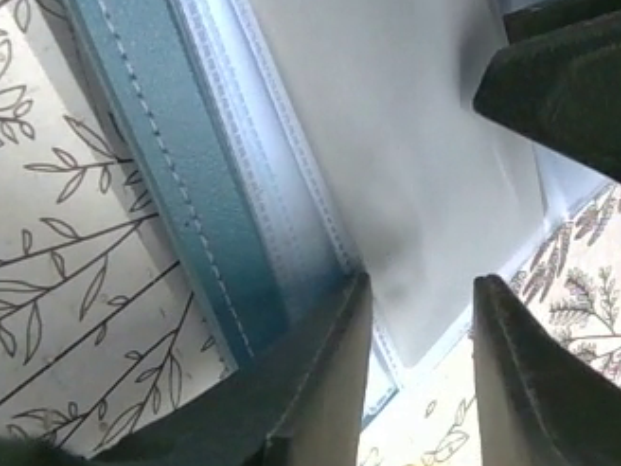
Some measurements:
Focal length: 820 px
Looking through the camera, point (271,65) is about 5.0 inches away.
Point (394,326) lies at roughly 6.2 inches from the camera.
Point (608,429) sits 3.0 inches from the camera.
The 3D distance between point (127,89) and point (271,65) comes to 0.9 inches.
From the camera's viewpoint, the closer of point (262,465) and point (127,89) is point (262,465).
